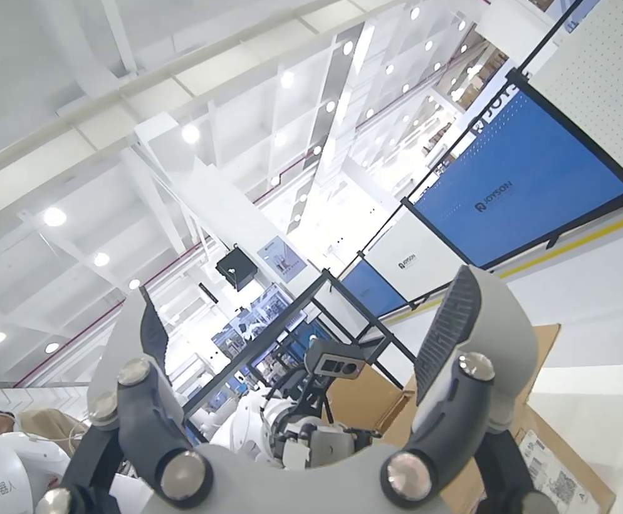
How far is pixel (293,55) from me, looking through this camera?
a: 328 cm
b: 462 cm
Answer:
b: 462 cm
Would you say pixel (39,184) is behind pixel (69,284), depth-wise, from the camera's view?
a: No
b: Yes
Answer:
a: No
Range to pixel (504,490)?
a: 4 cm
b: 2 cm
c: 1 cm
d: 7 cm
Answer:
d: 7 cm
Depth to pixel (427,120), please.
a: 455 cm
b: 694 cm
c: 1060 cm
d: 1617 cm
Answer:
b: 694 cm
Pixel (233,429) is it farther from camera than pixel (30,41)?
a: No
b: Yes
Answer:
a: No
